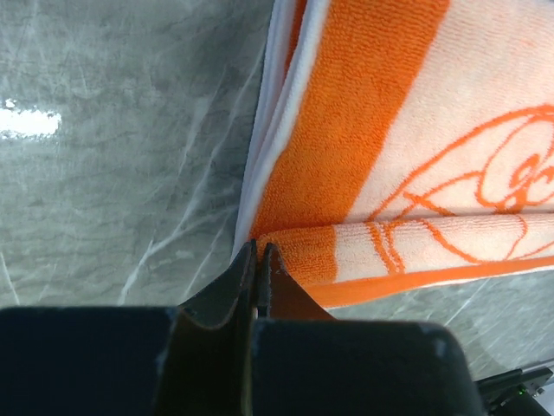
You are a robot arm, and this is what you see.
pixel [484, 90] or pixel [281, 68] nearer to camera Pixel [281, 68], it seems.
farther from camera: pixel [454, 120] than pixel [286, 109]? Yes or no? yes
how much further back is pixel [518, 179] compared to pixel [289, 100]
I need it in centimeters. Depth difference is 7.6 cm.
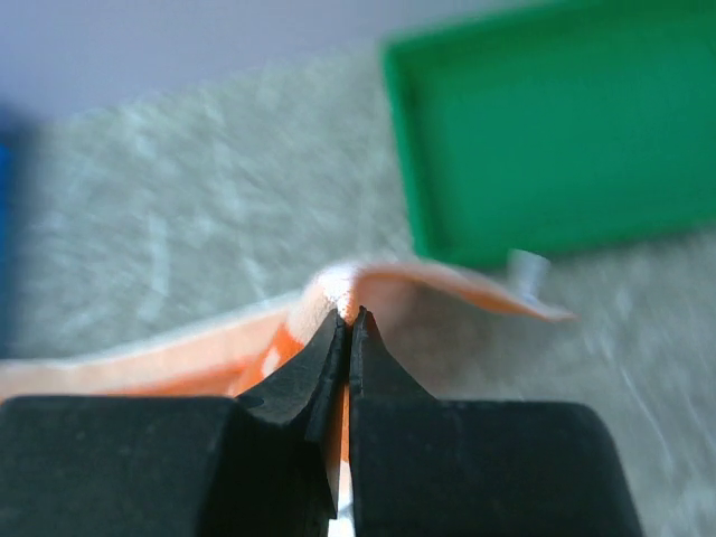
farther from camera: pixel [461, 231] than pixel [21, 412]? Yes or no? yes
